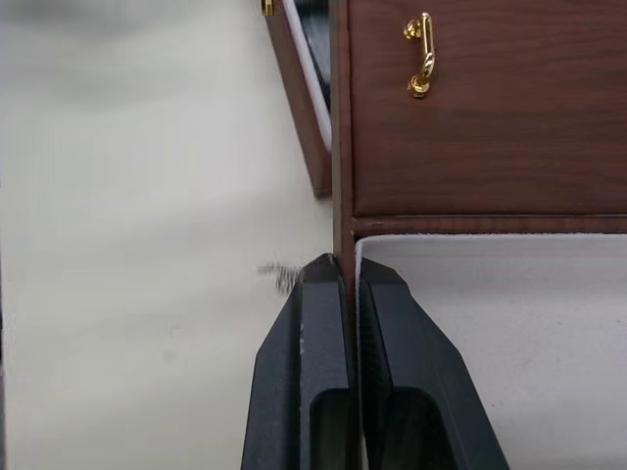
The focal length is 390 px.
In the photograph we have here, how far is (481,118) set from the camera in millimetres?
95

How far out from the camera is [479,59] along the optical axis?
9.9 centimetres

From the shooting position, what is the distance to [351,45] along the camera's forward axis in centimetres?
9.6

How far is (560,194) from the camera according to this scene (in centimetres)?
9.4

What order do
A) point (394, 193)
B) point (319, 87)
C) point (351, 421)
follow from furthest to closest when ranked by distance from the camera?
point (319, 87) > point (394, 193) > point (351, 421)

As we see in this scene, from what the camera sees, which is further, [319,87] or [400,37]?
[319,87]

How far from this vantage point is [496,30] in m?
0.101

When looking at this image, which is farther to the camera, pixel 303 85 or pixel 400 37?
pixel 303 85

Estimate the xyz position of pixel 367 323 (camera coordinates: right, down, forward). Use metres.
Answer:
(0.011, 0.017, 0.075)

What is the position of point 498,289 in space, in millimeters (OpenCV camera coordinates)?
(51, 15, 105)

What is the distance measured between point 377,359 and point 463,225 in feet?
0.134

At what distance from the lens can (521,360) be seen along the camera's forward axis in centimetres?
10.6

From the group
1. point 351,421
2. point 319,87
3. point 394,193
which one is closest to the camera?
point 351,421

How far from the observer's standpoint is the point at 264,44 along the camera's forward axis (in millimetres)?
238

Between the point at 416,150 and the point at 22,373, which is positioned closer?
the point at 416,150

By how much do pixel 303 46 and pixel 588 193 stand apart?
0.136 m

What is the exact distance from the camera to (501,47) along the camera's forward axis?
0.328 ft

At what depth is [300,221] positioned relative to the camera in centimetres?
20.9

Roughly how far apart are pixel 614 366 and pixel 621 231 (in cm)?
4.2

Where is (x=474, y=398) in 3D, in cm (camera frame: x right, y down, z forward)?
(2.6, 2.6, 6.0)

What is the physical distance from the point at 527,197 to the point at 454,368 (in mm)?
52

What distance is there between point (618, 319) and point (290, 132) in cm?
17.4

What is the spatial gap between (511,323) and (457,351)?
50 millimetres
